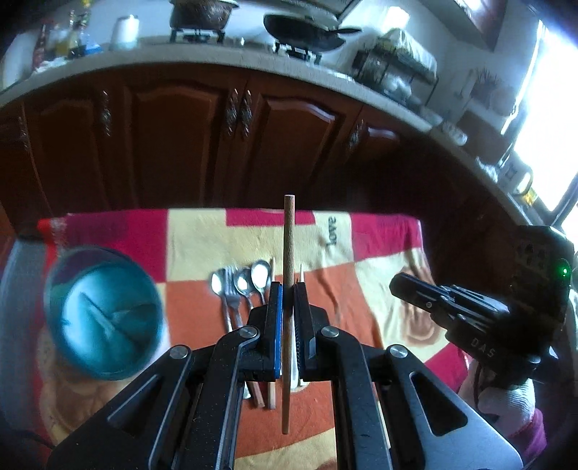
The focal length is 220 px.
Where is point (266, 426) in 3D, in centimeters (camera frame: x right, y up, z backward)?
(-2.3, -23.2, -20.2)

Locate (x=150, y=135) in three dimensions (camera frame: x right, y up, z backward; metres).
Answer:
(-0.397, 0.300, -0.522)

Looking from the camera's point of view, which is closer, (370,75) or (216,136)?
(216,136)

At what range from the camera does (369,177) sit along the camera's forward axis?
90.5cm

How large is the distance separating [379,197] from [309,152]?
47.7 cm

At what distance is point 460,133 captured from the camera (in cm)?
78.5

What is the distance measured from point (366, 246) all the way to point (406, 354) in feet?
1.318

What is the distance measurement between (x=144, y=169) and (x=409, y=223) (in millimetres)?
794

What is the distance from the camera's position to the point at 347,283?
1.294 ft

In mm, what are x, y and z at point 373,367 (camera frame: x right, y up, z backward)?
(31, -46, -66)

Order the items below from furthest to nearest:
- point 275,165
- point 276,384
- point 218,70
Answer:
point 275,165 → point 218,70 → point 276,384

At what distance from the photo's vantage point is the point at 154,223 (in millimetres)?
296

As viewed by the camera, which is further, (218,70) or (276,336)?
(218,70)

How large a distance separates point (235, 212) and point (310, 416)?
0.325 meters

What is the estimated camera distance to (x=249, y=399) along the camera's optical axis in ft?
0.725

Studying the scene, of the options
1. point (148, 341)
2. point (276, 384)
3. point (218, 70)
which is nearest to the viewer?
point (148, 341)

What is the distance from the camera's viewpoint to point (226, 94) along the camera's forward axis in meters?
0.514

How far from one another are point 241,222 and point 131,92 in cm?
51.1

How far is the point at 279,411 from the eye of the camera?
0.220 m

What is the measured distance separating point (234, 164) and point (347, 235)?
0.459m

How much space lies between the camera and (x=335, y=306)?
356mm

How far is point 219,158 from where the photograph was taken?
0.664 metres

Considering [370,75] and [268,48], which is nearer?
[268,48]
